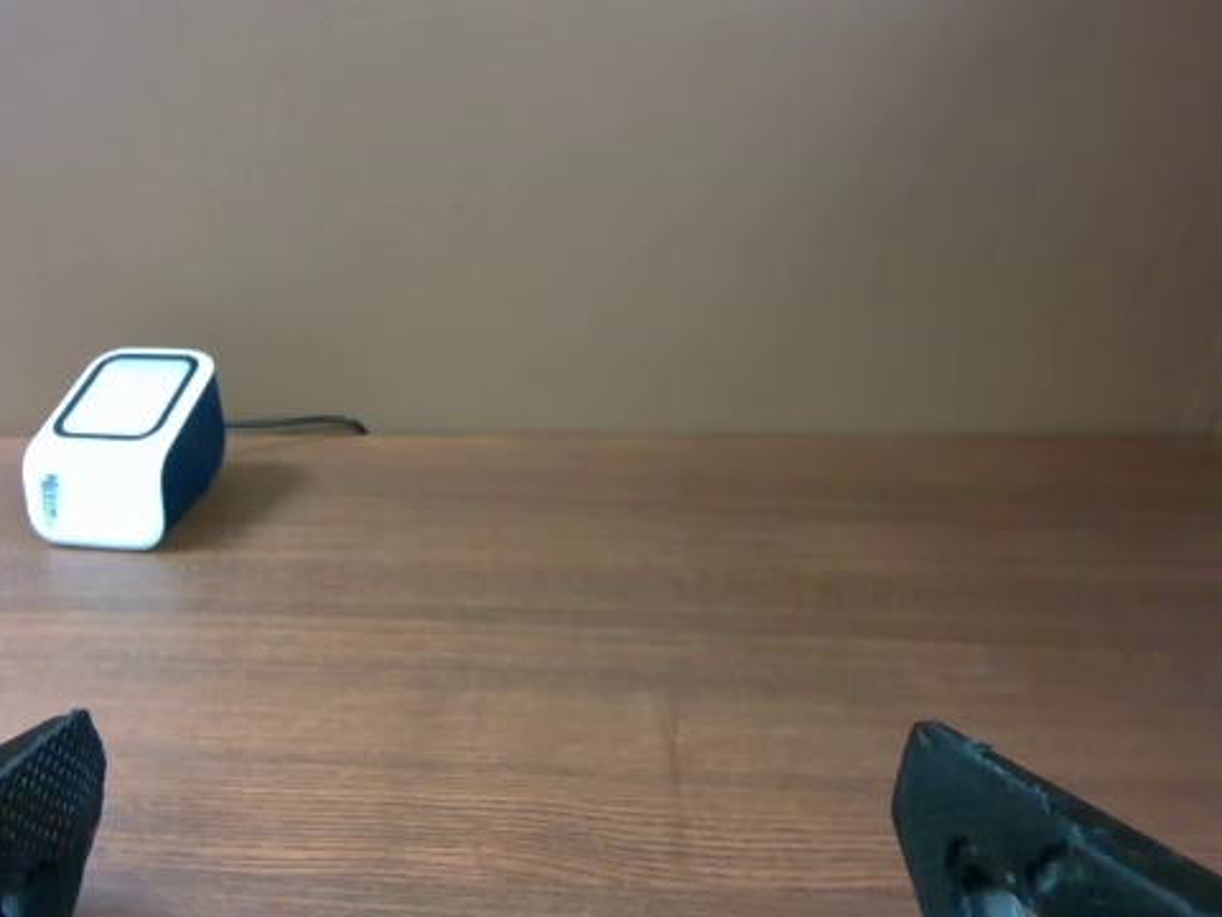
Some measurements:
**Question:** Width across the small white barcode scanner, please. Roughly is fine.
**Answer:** 11 cm.

